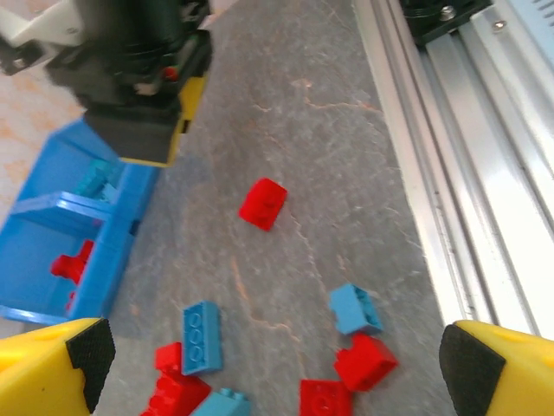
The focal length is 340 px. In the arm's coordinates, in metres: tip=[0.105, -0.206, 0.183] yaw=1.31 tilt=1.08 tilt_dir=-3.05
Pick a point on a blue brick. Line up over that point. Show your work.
Blue brick: at (351, 303)
Spot straight below the gripper: (429, 373)
Error right in the image ≈ -0.037 m
Error up in the image ≈ 0.045 m
Image right, in the arm's axes = (cos(yaw), sin(yaw)) = (cos(1.31), sin(1.31)) = (0.258, 0.966)
Image up, in the arm's axes = (-sin(yaw), cos(yaw)) = (-0.966, 0.258)
Move = error right × image right + error up × image up = -0.037 × (0.258, 0.966) + 0.045 × (-0.966, 0.258) = (-0.053, -0.024) m
Target = tip + move = (0.105, -0.206) + (-0.053, -0.024) = (0.052, -0.230) m
Distance to move = √((-0.053)² + (-0.024)²) = 0.058 m
Already lined up (within 0.02 m)? 0.058 ≥ 0.02, so no
